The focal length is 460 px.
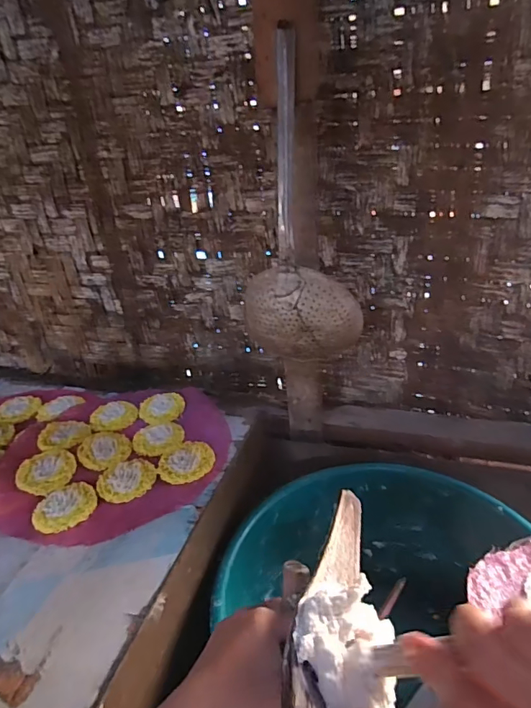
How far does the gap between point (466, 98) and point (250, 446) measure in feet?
2.010

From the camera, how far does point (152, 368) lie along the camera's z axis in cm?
107.7

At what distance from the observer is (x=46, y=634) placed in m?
0.464

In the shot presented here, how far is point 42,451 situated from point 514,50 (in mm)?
890

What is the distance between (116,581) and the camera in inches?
19.83

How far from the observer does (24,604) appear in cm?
49.3

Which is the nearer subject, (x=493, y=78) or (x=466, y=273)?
(x=493, y=78)

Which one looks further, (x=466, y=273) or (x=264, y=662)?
(x=466, y=273)

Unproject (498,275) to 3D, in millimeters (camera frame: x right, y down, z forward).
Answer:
(384, -129, 755)

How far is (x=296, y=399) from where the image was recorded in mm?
823

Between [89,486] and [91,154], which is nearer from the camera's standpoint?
[89,486]

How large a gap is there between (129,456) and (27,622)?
0.831ft

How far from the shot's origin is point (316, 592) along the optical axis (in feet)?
0.981

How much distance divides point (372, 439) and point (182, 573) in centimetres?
45.9

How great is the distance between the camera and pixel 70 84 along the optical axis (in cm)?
79.8

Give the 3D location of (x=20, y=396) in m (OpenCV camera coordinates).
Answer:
(-0.461, 0.081, 0.863)

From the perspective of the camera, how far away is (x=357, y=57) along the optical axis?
0.677m

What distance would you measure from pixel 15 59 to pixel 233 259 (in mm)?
518

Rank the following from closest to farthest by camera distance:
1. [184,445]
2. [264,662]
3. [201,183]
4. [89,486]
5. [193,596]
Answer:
[264,662], [193,596], [89,486], [184,445], [201,183]

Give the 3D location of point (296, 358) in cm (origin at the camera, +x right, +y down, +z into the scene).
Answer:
(5.0, 0.8, 75.0)

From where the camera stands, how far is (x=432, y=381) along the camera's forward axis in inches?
34.70

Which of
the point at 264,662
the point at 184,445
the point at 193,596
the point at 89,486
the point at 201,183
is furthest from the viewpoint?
the point at 201,183

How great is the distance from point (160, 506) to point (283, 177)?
0.463 meters
